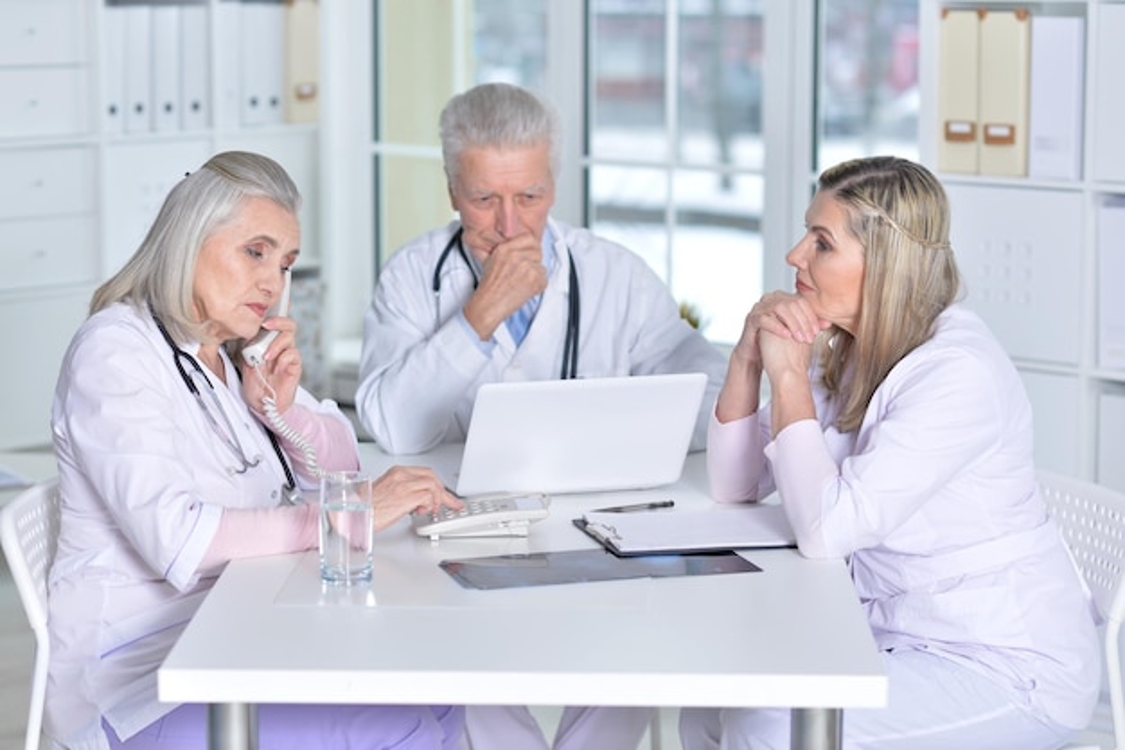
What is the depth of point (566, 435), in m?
4.09
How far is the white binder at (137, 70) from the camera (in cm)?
845.5
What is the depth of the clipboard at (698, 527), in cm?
383.1
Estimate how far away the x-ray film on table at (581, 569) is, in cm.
355.5
